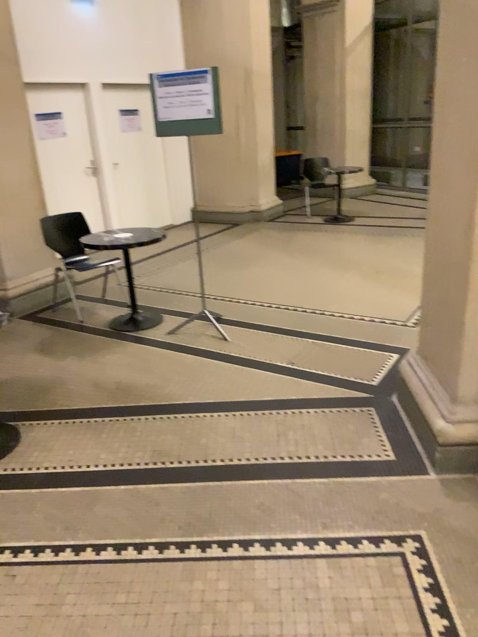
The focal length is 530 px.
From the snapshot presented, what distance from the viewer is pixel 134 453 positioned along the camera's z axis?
2621 millimetres

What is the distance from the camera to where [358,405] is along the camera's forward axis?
2877mm

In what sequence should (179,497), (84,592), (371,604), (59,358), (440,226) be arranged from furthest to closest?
(59,358) → (440,226) → (179,497) → (84,592) → (371,604)

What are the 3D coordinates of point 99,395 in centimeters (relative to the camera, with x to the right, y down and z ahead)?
(-83, 51, 319)

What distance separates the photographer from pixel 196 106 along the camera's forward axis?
3494 mm

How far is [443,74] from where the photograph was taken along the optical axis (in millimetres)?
2242

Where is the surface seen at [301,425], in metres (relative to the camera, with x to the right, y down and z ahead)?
(0.33, 0.59, 2.76)

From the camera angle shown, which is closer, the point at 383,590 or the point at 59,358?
the point at 383,590

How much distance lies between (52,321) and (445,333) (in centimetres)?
321

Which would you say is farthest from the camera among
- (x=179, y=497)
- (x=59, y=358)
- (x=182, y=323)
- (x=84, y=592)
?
(x=182, y=323)

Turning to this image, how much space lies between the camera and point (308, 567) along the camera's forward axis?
1.88 metres

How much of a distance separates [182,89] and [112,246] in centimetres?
125

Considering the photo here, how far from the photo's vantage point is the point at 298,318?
4176 millimetres

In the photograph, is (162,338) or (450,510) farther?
(162,338)

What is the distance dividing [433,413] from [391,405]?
0.45 m

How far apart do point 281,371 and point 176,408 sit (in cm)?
73

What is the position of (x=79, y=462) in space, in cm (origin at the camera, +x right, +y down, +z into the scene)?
(-77, 73, 256)

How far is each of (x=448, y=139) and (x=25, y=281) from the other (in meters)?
3.74

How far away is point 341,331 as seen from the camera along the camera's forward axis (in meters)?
3.88

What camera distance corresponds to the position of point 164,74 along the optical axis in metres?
3.60

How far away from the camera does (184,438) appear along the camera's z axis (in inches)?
107

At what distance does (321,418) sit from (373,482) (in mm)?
561

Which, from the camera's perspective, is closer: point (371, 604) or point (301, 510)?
point (371, 604)
